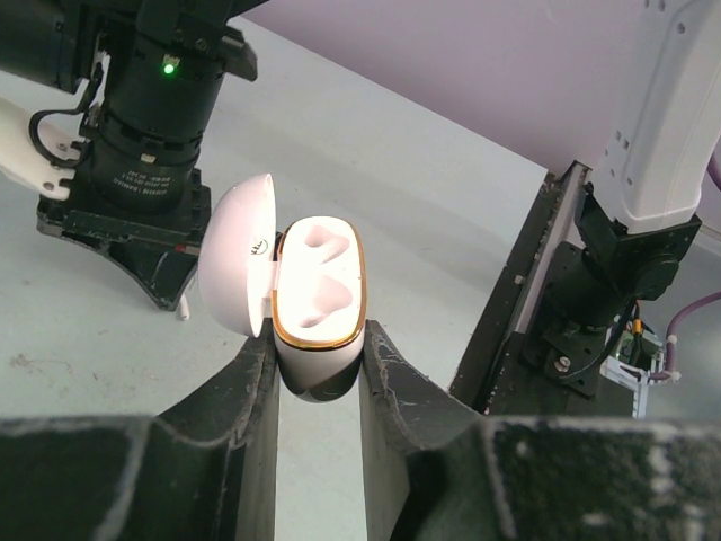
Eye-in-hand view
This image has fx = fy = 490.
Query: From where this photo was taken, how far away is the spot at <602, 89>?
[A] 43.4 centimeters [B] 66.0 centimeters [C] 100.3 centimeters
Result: [B] 66.0 centimeters
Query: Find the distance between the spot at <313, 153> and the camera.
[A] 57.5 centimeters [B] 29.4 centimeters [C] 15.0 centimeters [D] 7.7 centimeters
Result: [A] 57.5 centimeters
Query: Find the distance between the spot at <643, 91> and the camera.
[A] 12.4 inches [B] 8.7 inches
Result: [A] 12.4 inches
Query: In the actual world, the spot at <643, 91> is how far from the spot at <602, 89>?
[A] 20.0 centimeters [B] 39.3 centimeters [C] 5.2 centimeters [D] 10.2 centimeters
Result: [B] 39.3 centimeters
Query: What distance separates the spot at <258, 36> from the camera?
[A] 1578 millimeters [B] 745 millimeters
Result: [B] 745 millimeters
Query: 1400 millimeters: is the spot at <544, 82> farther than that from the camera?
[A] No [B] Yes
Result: [A] No
